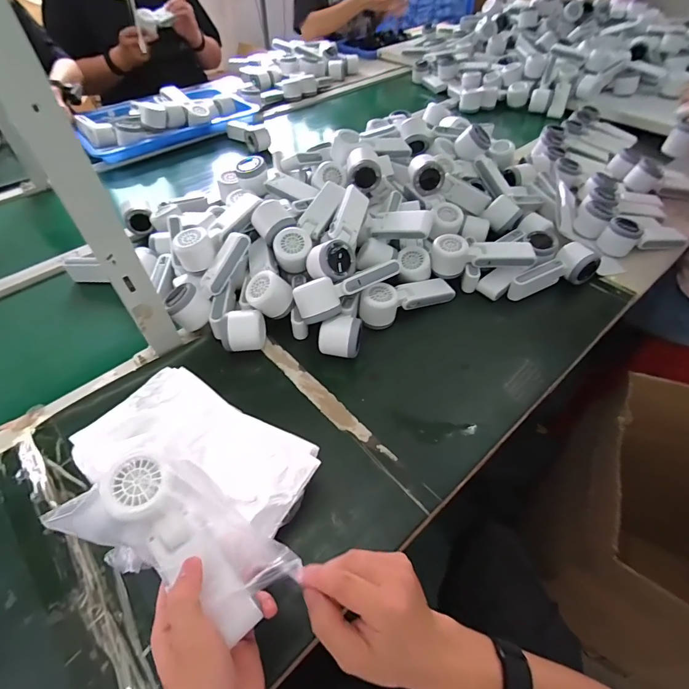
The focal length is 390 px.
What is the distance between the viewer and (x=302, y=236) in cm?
59.9

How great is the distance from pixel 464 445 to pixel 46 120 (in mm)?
544

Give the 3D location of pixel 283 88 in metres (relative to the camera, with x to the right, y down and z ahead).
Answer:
(-0.197, -0.821, 1.263)

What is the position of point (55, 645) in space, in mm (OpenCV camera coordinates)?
(-272, 282, 369)

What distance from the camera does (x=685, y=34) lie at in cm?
110.0

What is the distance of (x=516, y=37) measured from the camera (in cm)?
129.6

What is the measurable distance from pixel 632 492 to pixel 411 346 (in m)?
0.86

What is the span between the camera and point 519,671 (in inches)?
12.23

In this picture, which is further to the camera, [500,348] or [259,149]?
[259,149]

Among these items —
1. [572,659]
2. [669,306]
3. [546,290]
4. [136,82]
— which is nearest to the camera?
[572,659]

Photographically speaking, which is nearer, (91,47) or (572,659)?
(572,659)

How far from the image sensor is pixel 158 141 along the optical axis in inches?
40.27

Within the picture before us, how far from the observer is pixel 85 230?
1.365 feet

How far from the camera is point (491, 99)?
119.8 cm

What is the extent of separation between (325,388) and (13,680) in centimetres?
41.2

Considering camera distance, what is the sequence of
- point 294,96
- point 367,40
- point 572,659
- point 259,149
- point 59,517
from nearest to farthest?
point 59,517 → point 572,659 → point 259,149 → point 294,96 → point 367,40

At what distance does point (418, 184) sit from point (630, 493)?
0.98m

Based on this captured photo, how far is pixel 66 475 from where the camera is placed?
46.2 cm

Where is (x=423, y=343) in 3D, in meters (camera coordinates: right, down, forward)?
(0.126, -0.001, 0.626)

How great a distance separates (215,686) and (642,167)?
1087 millimetres

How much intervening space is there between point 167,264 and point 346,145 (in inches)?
15.41

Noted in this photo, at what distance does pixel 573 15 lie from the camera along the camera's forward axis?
1267 mm
